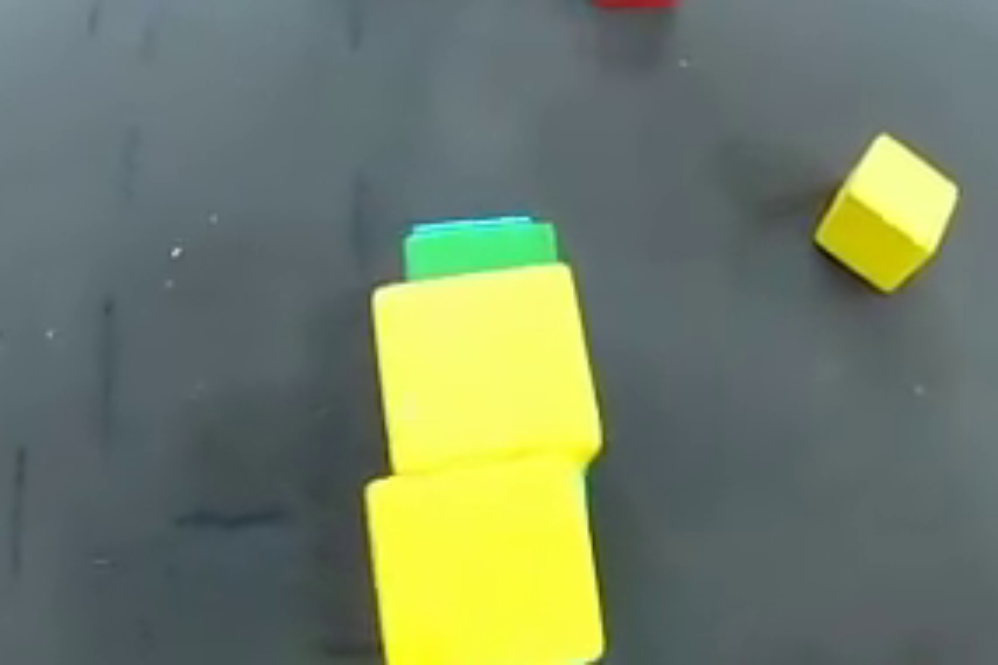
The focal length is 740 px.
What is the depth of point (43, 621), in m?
0.191
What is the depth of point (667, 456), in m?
0.196
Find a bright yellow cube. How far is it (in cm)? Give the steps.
Location: (481, 351)
Edges: (384, 385), (585, 361)
Apparent span = sqrt((585 - 384)**2 + (385 - 361)**2) = 202 px
Actual span ~ 3.1 cm
Distance = focal length * actual span / apparent span = 740 * 3.1 / 202 = 11.4 cm
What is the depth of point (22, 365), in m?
0.210
